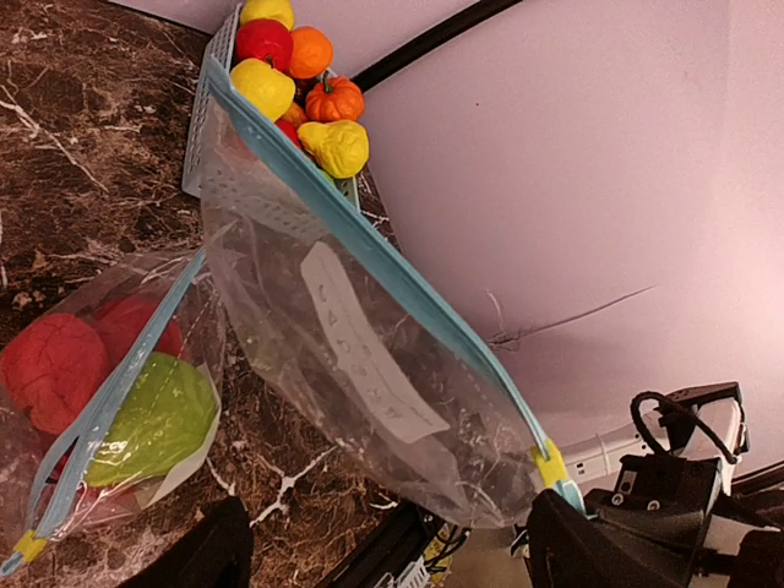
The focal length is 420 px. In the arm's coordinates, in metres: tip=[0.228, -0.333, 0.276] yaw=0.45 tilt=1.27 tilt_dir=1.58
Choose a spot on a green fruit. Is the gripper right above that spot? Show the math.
Green fruit: at (164, 419)
Going straight down, the gripper lands at: (135, 511)
Gap right in the picture ~ -0.001 m
Gap up in the picture ~ 0.048 m
Picture right, in the arm's axes = (cos(yaw), sin(yaw)) = (cos(0.45), sin(0.45)) = (0.900, 0.435)
Picture up, in the arm's axes = (-sin(yaw), cos(yaw)) = (-0.435, 0.900)
Move = gap right * picture right + gap up * picture up = -0.001 * (0.900, 0.435) + 0.048 * (-0.435, 0.900) = (-0.022, 0.043) m
Target = tip + move = (0.228, -0.333) + (-0.022, 0.043) = (0.206, -0.290) m
Length of the move = sqrt((-0.022)**2 + 0.043**2) = 0.048 m
Lined up (within 0.02 m)? 0.048 >= 0.02, so no
